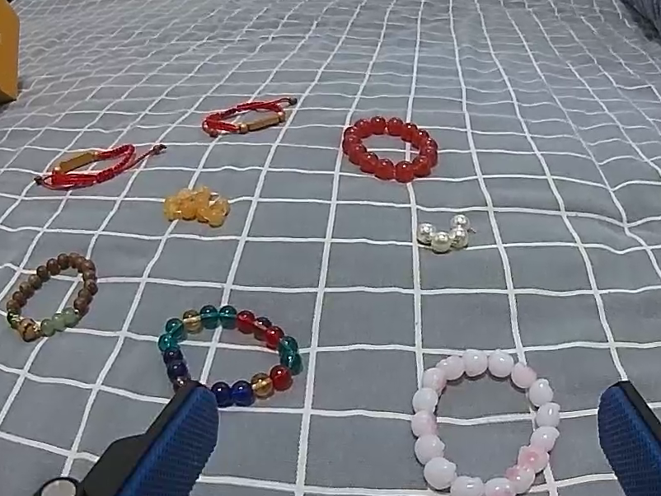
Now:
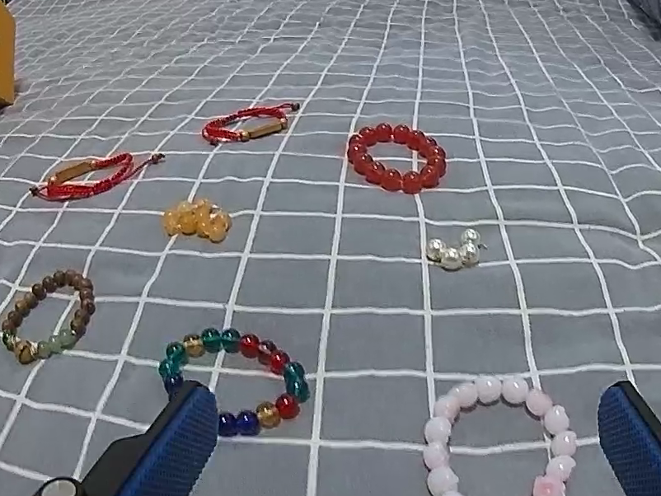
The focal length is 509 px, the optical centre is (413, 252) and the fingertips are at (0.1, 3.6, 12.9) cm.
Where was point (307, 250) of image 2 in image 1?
[302, 233]
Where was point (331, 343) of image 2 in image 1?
[324, 320]
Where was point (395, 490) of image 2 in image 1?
[383, 457]
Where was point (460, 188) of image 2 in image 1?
[451, 177]
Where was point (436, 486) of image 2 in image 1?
[423, 453]
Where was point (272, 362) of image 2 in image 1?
[267, 338]
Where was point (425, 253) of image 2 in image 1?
[416, 237]
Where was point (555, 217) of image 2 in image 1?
[542, 205]
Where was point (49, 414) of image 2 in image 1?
[51, 387]
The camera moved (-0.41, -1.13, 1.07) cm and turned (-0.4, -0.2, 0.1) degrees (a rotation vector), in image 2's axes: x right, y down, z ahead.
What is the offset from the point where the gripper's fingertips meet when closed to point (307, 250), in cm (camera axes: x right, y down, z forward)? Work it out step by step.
Match in image 1: (302, 233)
Lens distortion: small
Corrected for the turn = (302, 233) rotated by (0.4, 0.2, -0.1) degrees = (304, 230)
Disparity in y = 230 − 250 = -20 px
Pixels from centre = 230 − 252 = -22 px
Depth = (focal length × move down − pixels from centre × move ahead) / disparity = (509 × (-1.13) − (-22) × 1.07) / (-20) = (-575.17 − (-23.54)) / (-20) = -551.63 / (-20) = 27.6 cm
Right of the camera = (x − centre x) × depth / focal length = (307 − 413) × 27.6 / 509 = -5.7 cm
Down from the camera = (y − centre y) × depth / focal length = (250 − 252) × 27.6 / 509 = -0.1 cm
From the fingertips = (right, down, depth) − fingertips = (-5.7, -0.1, 27.6) − (0.1, 3.6, 12.9) = (-5.8, -3.7, 14.7) cm
Between the fingers? no
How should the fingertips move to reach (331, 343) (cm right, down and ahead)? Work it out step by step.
Match in image 1: (324, 320)
Lens distortion: small
Corrected for the turn = (324, 320) rotated by (0.4, 0.2, -0.1) degrees = (326, 316)
Disparity in y = 316 − 343 = -27 px
Pixels from centre = 316 − 252 = 64 px
Depth = (focal length × move down − pixels from centre × move ahead) / disparity = (509 × (-1.13) − 64 × 1.07) / (-27) = (-575.17 − 68.48) / (-27) = -643.65 / (-27) = 23.8 cm
Right of the camera = (x − centre x) × depth / focal length = (331 − 413) × 23.8 / 509 = -3.8 cm
Down from the camera = (y − centre y) × depth / focal length = (343 − 252) × 23.8 / 509 = 4.3 cm
From the fingertips = (right, down, depth) − fingertips = (-3.8, 4.3, 23.8) − (0.1, 3.6, 12.9) = (-3.9, 0.7, 10.9) cm
Between the fingers? no
